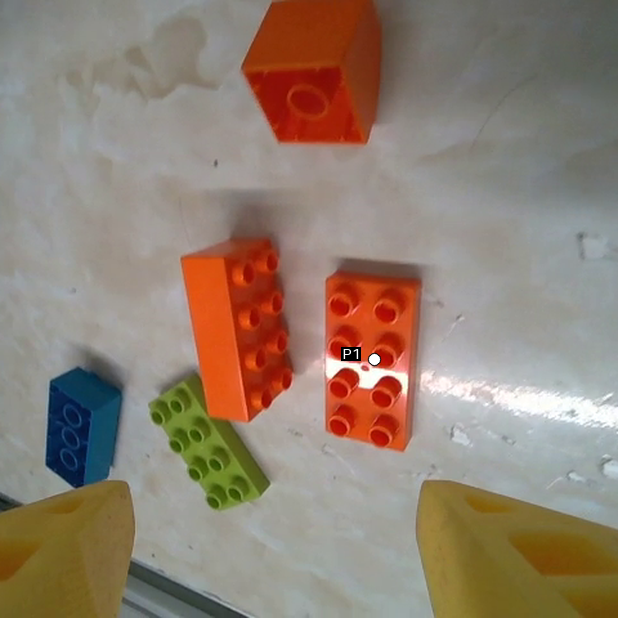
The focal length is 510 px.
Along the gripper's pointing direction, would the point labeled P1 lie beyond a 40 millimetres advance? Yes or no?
yes
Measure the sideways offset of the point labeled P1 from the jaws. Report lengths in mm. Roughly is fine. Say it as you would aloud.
thirty-five millimetres right
